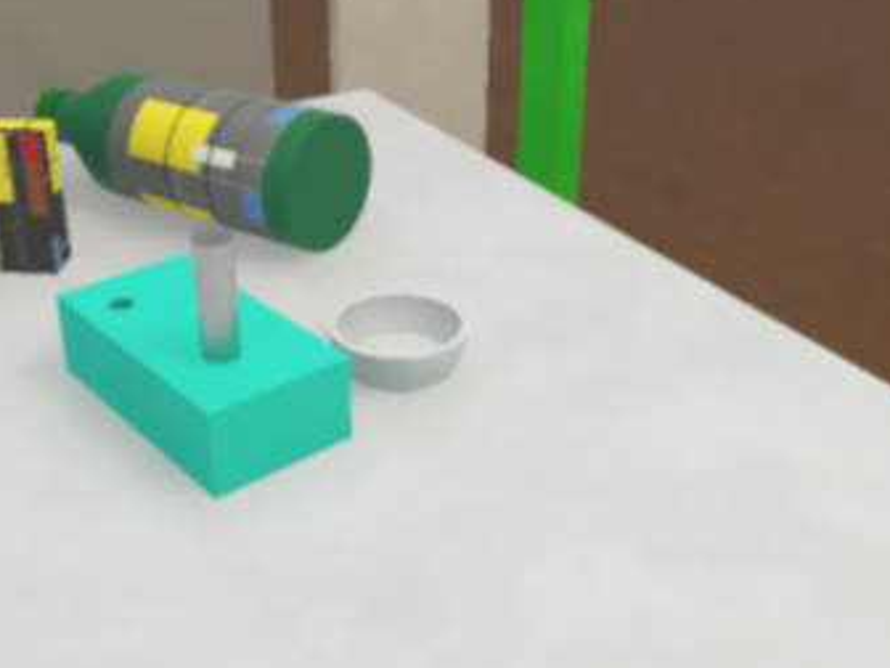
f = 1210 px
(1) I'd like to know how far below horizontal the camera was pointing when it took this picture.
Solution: 29 degrees
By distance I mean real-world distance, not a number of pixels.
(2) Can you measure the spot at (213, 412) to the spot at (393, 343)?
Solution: 122 millimetres
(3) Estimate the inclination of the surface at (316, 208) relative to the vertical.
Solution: 0 degrees
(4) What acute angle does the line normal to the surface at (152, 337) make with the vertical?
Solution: 0 degrees
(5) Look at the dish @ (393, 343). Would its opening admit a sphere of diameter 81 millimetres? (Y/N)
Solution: N
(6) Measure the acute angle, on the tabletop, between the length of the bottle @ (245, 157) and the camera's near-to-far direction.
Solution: 58 degrees
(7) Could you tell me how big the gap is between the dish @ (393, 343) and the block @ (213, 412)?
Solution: 20 millimetres
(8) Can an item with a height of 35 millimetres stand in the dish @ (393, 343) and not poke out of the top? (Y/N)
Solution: N
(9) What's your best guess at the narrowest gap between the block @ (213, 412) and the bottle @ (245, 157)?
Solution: 62 millimetres
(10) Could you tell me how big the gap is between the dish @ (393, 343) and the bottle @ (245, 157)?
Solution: 69 millimetres
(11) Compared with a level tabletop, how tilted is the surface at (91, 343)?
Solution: 89 degrees
